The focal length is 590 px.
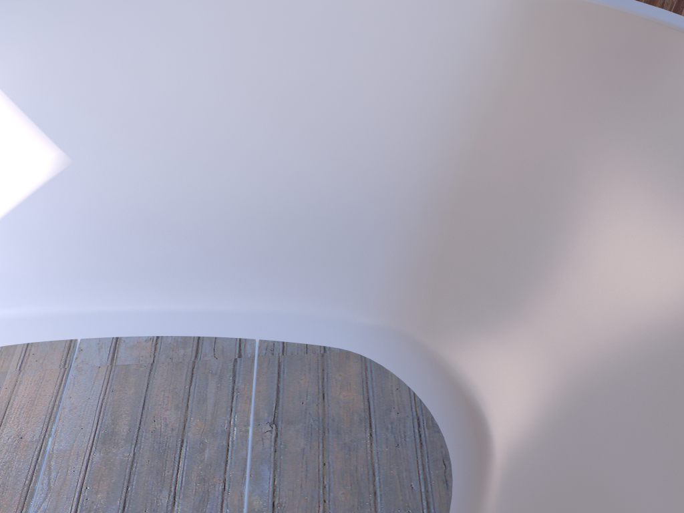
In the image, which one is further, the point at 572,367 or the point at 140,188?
the point at 140,188

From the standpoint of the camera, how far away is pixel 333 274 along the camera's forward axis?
3.94 ft

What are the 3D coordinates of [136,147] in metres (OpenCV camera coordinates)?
(-0.38, -0.20, 1.08)

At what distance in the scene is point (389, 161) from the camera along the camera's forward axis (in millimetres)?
1034

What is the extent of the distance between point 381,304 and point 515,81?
511 millimetres

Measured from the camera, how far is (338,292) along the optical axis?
4.00ft

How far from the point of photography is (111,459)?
3.65ft

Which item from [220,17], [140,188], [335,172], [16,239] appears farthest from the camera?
[16,239]

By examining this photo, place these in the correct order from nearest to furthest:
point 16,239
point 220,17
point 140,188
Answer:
point 220,17 < point 140,188 < point 16,239

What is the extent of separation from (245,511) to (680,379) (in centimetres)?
73

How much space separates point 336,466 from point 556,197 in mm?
604

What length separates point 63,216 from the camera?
1181mm

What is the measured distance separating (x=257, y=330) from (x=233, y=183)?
13.0 inches

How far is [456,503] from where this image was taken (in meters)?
1.02

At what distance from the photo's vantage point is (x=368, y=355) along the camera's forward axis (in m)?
1.21

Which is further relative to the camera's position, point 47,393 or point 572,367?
point 47,393

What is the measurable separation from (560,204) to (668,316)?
0.75 feet

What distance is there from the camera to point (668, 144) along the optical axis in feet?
2.55

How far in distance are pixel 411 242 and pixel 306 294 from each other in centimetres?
26

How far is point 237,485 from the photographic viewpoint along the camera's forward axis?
42.0 inches

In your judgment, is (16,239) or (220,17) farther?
(16,239)

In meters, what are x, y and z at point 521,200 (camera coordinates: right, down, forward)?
(0.29, -0.09, 0.96)

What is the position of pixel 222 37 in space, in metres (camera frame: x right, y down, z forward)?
(-0.19, -0.35, 0.94)
